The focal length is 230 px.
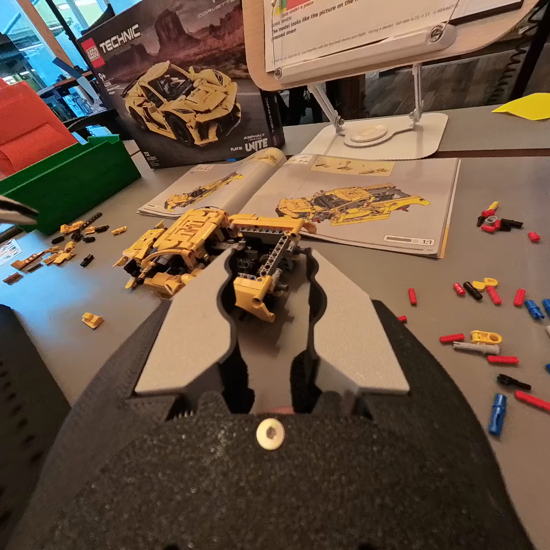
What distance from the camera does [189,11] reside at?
0.368 meters

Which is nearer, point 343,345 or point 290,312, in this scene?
point 343,345

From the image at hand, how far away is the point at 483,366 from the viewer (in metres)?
0.155

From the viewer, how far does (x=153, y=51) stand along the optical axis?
428 mm

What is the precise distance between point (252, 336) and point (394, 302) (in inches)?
5.17

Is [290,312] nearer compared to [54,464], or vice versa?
[54,464]

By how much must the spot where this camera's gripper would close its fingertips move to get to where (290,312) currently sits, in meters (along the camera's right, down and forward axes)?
(0.016, 0.052, 0.071)

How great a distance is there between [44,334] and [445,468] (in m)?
0.419

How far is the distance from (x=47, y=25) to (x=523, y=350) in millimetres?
6861

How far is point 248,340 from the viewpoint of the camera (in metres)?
0.216

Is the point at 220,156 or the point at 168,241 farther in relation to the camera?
the point at 220,156

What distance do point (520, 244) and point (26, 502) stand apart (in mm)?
428

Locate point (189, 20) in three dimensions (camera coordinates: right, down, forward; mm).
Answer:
(-140, -415, 376)

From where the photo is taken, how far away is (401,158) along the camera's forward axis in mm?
345

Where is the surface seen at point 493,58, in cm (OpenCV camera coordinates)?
(223.7, -221.0, 236.0)

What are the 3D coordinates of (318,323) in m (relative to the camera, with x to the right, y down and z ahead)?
(0.016, 0.017, 0.082)

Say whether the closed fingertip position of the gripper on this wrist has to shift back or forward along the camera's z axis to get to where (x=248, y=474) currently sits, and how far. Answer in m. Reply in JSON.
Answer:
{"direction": "back", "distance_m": 0.108}

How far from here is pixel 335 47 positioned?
0.947 ft

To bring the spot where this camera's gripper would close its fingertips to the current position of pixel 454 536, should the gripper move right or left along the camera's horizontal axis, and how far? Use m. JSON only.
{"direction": "right", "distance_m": 0.030}

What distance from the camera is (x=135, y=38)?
1.388ft

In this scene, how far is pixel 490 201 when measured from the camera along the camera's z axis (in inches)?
9.81

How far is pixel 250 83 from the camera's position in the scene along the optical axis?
0.408 metres

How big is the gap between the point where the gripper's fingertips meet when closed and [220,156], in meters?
0.480

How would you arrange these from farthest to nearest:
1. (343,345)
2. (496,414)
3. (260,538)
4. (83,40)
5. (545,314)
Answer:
(83,40)
(545,314)
(496,414)
(343,345)
(260,538)

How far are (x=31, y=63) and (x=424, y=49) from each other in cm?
680.4

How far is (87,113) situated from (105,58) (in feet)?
13.455

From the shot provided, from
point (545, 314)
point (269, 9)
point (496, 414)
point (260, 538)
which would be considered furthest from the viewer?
point (269, 9)
